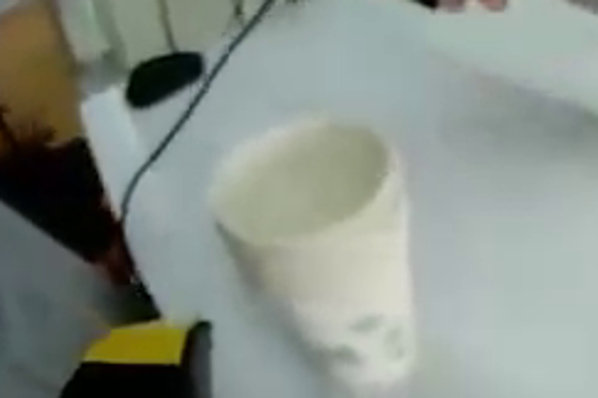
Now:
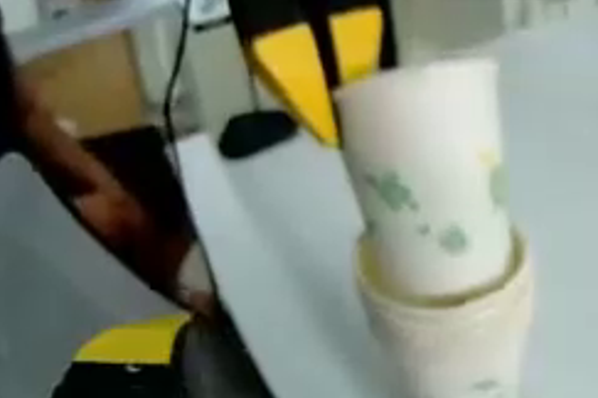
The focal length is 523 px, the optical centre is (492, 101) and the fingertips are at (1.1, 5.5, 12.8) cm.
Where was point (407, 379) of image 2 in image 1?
[296, 322]
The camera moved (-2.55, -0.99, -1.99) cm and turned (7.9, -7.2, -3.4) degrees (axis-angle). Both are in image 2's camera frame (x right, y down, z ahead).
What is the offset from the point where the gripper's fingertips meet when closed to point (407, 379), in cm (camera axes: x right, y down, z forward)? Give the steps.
In image 1: (296, 322)
Lens distortion: too large to triangulate
Depth ≈ 20.4 cm
Right of the camera ≈ -3.7 cm
Down from the camera ≈ 12.2 cm
Offset = (right, down, depth) − fingertips = (-3.7, 12.2, 20.4) − (1.1, 5.5, 12.8) = (-4.8, 6.7, 7.6) cm
Between the fingers? no
